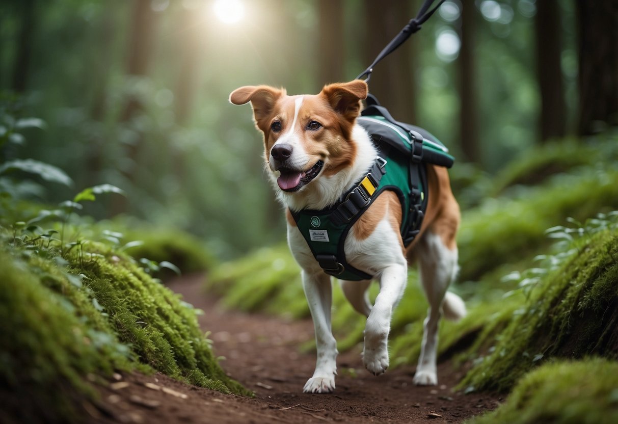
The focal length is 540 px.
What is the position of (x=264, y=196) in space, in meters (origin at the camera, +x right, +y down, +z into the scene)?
(-2.08, -0.70, 25.12)

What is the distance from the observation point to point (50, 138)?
16750mm

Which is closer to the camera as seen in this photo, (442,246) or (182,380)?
(182,380)

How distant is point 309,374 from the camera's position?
493 cm

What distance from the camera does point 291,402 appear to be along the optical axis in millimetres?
3510

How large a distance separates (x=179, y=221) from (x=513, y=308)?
1299 cm

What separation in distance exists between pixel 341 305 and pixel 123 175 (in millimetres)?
7877

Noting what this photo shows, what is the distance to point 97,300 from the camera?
3.12m

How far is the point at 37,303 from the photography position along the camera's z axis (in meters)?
2.19

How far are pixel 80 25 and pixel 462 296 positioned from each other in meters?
19.9

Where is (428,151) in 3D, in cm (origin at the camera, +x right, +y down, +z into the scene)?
(100, -51, 452)

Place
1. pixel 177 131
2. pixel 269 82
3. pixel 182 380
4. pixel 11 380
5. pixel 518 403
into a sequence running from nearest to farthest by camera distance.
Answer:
pixel 11 380 → pixel 518 403 → pixel 182 380 → pixel 177 131 → pixel 269 82

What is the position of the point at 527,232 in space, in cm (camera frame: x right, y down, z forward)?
(277, 26, 688)

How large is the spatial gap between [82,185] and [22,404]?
38.3 ft

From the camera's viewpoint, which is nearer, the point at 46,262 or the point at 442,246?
the point at 46,262

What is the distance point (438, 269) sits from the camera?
4.79 metres

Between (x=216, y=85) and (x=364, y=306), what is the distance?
2264 cm

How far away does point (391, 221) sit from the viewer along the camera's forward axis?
4016mm

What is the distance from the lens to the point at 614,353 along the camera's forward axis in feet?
9.00

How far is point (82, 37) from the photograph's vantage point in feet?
70.1

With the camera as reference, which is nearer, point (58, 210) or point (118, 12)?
point (58, 210)

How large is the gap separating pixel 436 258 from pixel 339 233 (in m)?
1.38

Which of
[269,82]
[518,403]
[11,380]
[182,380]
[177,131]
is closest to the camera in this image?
[11,380]
